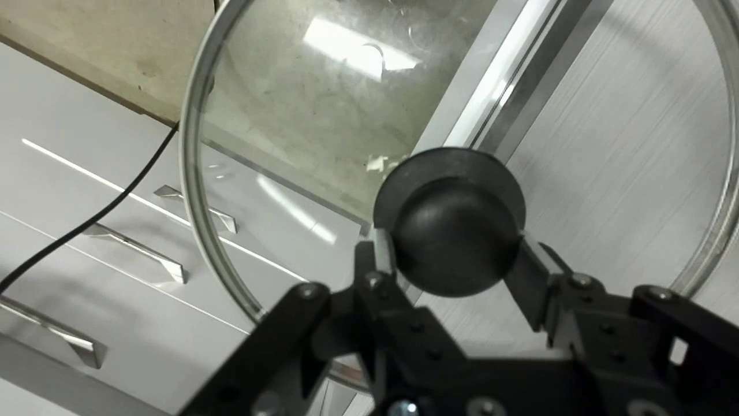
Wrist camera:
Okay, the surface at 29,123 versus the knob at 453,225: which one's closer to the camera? The knob at 453,225
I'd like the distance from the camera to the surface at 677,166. About 27.3 centimeters
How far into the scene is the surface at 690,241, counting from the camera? About 28.8 centimeters
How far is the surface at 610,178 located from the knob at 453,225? About 18.5 centimeters
